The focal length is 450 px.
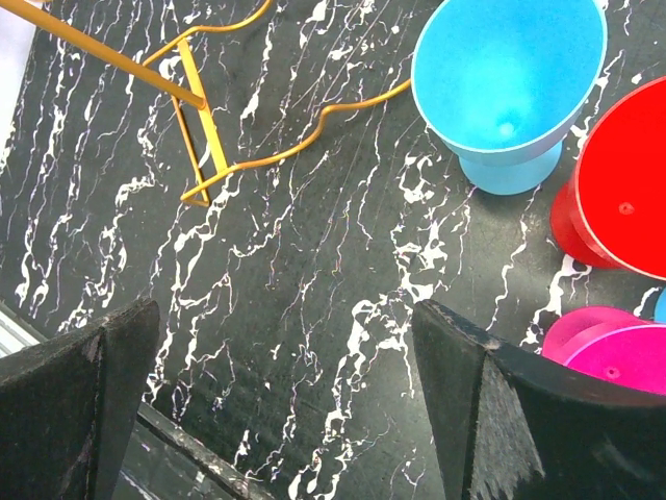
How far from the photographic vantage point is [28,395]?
0.248ft

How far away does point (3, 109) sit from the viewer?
0.61 meters

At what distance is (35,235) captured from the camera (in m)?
0.58

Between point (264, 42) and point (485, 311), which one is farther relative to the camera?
point (264, 42)

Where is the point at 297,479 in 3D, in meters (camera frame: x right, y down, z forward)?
(-0.034, 0.216, 0.420)

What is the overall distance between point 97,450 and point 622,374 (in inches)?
8.48

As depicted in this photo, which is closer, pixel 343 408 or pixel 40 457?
pixel 40 457

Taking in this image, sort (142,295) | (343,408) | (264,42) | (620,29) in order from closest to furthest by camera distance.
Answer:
(620,29)
(343,408)
(264,42)
(142,295)

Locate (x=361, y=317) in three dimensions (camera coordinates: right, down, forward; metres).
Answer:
(0.025, 0.059, 0.402)

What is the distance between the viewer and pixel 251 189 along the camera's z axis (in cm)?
45.0

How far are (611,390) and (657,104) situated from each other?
0.18 meters

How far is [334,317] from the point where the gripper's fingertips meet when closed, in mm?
267

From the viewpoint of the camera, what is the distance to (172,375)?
48.0 centimetres

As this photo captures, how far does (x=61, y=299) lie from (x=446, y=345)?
0.58m

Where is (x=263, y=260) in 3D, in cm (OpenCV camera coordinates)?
(-6.8, 1.1, 44.1)

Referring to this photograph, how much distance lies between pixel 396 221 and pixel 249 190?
15.5 centimetres

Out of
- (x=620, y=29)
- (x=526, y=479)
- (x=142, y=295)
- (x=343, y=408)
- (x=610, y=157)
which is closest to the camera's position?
(x=526, y=479)

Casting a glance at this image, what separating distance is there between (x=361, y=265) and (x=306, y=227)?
65mm

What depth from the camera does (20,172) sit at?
594 mm

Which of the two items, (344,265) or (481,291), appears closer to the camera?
(481,291)

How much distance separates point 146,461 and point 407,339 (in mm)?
337

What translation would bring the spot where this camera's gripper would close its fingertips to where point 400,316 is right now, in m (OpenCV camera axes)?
(0.073, 0.037, 0.241)

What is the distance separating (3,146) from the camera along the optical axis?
0.61 metres

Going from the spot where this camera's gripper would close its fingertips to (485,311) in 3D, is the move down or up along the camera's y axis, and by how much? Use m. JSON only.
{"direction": "down", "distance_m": 0.030}

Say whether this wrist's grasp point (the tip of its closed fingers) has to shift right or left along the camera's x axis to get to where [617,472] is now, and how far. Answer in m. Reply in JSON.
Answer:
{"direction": "right", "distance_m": 0.053}

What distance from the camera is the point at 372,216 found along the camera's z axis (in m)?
0.40

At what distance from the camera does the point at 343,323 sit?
0.41m
